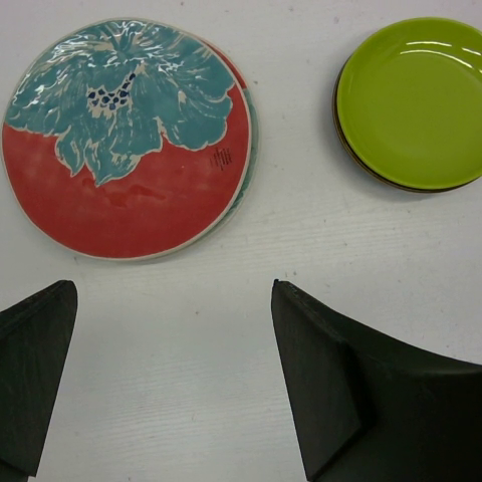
(1) To bring the lime green plate at column 422, row 87 to the middle of the view, should the image content be dragged left or right?
Solution: left
(2) Sideways bump of the teal flower at column 121, row 85 with the gripper: trailing edge is right or left, camera view?
Solution: right
